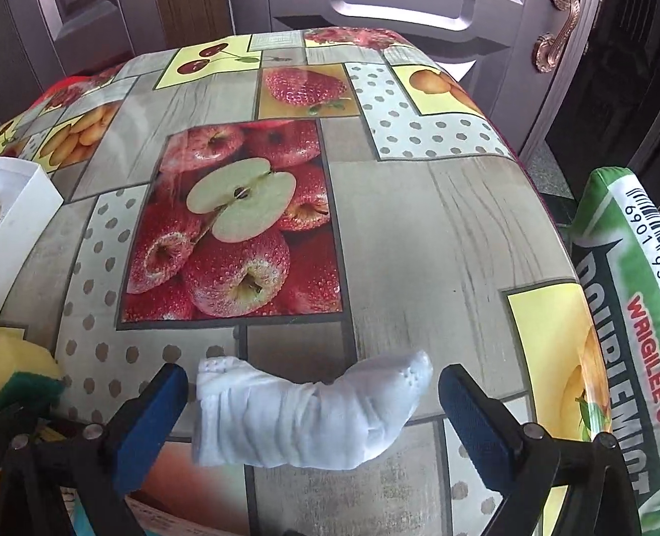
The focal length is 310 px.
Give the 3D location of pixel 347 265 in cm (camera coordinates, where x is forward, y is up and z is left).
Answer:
(15.7, 0.1, -0.9)

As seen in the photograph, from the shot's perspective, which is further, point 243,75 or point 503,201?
point 243,75

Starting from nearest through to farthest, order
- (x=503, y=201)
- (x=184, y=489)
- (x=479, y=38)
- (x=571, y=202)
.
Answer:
(x=184, y=489) → (x=503, y=201) → (x=479, y=38) → (x=571, y=202)

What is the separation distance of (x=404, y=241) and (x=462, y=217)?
4.4 centimetres

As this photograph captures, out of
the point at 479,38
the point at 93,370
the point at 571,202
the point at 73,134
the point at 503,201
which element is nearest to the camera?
the point at 93,370

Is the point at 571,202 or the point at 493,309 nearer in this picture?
the point at 493,309

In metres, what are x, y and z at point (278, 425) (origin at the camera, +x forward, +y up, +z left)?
(0.084, -0.048, 0.015)

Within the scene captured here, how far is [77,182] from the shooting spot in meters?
0.19

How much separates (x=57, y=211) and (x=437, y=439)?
301 millimetres

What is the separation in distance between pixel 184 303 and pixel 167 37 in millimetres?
511

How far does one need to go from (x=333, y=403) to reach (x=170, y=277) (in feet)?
0.36

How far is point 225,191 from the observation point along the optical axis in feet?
0.58

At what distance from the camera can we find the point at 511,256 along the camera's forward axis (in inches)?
6.23

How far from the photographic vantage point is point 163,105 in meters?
0.24

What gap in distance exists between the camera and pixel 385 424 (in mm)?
82

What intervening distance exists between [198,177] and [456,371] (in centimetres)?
18.5

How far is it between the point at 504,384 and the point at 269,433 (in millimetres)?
111

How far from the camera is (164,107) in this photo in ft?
0.77

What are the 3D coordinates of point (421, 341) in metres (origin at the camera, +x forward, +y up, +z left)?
(0.137, -0.034, -0.043)

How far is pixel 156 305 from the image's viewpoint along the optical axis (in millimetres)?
140

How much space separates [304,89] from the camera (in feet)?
0.79

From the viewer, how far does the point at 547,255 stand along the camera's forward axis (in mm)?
157

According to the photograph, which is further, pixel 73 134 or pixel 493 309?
pixel 73 134
